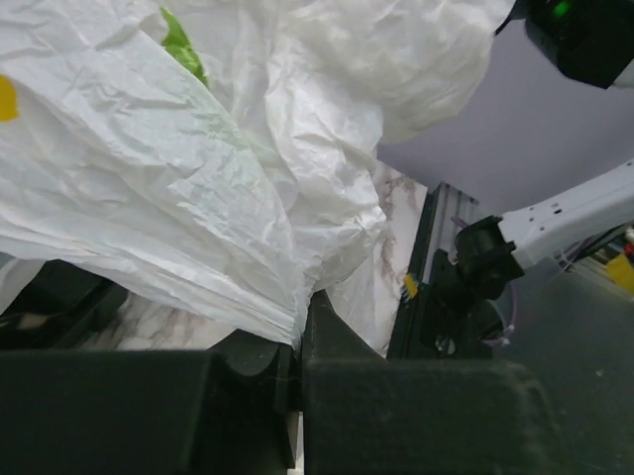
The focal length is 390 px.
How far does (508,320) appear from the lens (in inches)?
24.61

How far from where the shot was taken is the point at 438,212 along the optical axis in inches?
29.60

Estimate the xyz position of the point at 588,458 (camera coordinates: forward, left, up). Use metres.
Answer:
(0.509, -0.357, -0.287)

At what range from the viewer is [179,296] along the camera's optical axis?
0.313 feet

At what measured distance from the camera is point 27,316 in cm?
26.5

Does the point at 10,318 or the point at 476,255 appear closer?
the point at 10,318

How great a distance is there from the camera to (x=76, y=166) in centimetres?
9.6

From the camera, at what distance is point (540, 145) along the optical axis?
70.9 cm

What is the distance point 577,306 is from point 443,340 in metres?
0.359

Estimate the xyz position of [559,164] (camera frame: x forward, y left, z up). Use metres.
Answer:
(0.721, -0.449, 0.145)

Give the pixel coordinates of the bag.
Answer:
[197,168]

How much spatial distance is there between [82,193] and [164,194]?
0.021 m

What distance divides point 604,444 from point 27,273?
2.309 feet

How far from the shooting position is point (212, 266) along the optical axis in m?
0.101

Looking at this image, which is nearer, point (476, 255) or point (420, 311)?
point (476, 255)

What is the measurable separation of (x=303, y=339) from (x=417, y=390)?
5.9 centimetres

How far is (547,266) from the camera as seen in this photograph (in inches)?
30.25

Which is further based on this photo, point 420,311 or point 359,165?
point 420,311
